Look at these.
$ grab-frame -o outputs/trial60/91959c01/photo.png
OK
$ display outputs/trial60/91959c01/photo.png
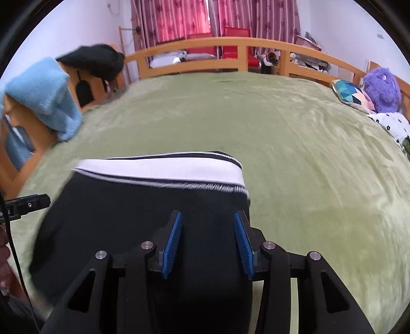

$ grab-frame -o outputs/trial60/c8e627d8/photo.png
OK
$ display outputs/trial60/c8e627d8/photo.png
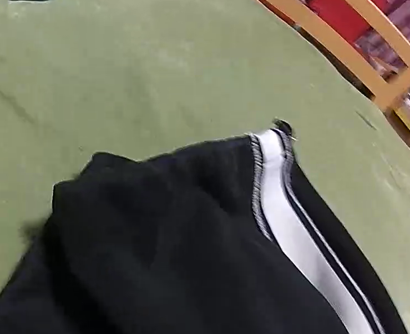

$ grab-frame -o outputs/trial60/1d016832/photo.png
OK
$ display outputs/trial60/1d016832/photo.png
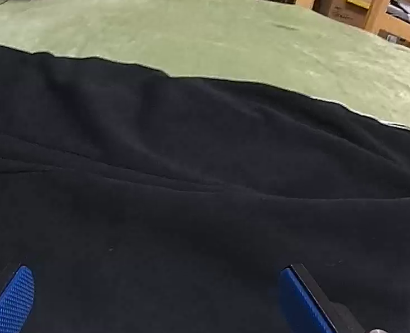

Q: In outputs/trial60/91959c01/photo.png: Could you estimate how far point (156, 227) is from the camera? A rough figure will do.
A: 6 inches
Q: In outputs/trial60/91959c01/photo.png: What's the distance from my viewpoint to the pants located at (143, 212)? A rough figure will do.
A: 7 inches
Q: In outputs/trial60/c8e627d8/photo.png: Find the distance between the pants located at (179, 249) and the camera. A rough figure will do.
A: 7 inches
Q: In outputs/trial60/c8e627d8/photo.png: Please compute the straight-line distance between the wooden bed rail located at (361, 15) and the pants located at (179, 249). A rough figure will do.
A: 37 inches
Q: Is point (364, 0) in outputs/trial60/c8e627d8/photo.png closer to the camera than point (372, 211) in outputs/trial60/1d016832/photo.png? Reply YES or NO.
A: NO
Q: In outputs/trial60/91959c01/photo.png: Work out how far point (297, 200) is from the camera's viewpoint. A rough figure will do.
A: 8 inches
